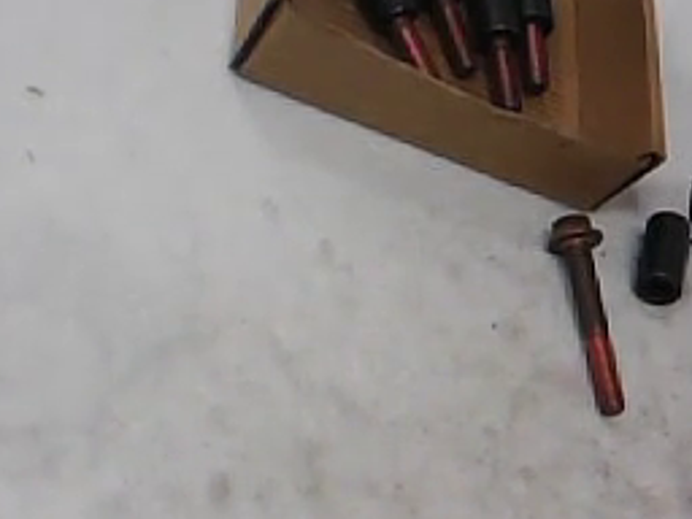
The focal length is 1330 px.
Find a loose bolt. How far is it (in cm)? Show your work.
Pixel: (590, 309)
Edge pixels: (570, 214), (599, 412)
Size in pixels = sqrt((599 - 570)**2 + (412 - 214)**2) = 200 px
Real size ~ 7.2 cm
Depth = focal length * real size / size in pixels = 1330 * 7.2 / 200 = 47.9 cm
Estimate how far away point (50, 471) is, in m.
0.34
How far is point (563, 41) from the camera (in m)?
0.54
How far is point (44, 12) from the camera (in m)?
0.41
